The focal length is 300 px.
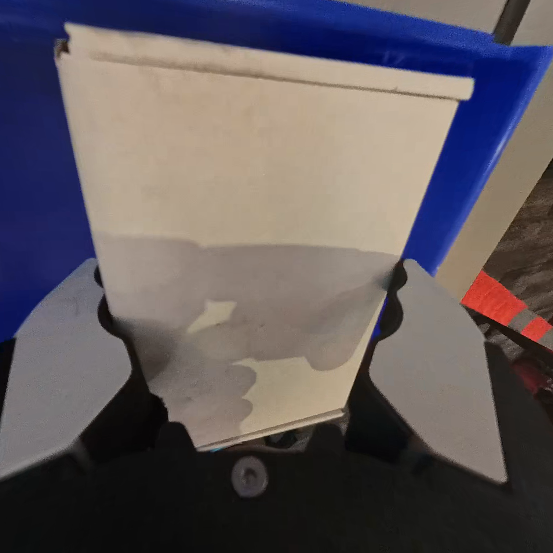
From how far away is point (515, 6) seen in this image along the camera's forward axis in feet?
0.715

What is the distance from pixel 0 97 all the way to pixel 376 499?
0.637 ft

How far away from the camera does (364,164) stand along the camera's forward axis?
0.091m

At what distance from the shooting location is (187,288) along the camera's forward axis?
9.0cm

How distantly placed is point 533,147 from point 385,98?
1.128 ft

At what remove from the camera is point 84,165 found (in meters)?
0.063

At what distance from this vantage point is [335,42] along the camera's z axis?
9.3cm

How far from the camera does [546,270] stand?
8.202ft

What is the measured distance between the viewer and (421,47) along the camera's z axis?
0.328 feet

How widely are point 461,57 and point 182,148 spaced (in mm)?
115

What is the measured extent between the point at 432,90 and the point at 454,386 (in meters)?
0.079

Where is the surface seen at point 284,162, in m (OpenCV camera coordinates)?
(0.001, -0.031, 0.081)

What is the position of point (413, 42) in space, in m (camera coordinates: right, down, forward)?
(0.041, -0.073, 0.094)

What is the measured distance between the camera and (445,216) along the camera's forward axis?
0.528 ft

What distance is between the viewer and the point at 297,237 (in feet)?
0.312

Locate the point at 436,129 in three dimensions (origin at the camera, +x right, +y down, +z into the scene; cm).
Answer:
(4.7, -4.5, 9.4)

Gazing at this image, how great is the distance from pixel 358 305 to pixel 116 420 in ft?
0.305
